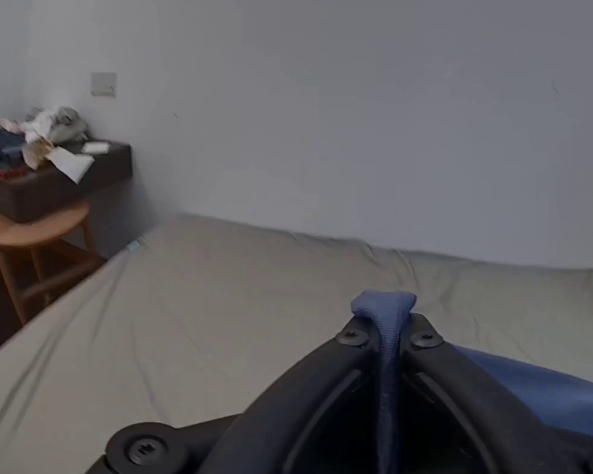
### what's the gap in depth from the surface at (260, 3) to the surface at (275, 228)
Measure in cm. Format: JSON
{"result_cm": 35}

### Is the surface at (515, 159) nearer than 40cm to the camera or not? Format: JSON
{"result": false}

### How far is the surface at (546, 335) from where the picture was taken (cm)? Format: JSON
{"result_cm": 75}

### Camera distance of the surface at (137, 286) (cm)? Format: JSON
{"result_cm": 97}

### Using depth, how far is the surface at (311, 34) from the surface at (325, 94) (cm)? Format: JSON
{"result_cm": 21}

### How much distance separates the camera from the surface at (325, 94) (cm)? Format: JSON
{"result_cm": 106}

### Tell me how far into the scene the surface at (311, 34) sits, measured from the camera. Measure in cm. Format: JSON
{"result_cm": 99}

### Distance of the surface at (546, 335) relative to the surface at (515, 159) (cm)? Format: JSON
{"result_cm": 59}

